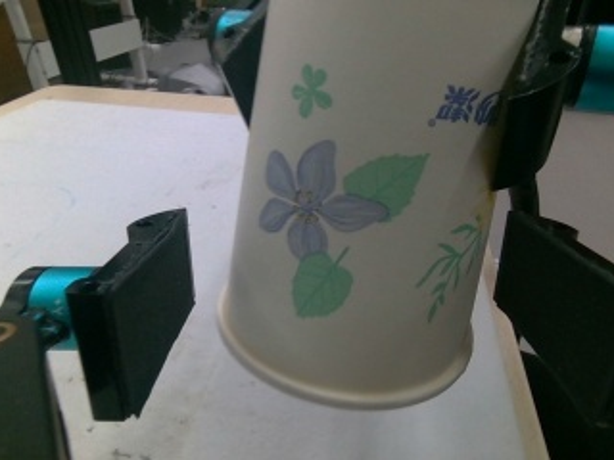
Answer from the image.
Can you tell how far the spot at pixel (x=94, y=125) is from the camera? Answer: Roughly 45.2 centimetres.
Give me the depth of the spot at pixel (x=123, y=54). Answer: About 249.7 centimetres from the camera.
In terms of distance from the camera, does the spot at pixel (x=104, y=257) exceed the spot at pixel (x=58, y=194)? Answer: nope
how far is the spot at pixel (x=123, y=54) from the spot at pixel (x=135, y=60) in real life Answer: ~9.1 centimetres
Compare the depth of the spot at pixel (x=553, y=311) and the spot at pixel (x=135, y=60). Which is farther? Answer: Farther: the spot at pixel (x=135, y=60)
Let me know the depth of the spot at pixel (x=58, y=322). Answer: 7.4 centimetres from the camera.
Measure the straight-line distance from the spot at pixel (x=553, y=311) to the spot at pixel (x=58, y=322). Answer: ~9.5 centimetres
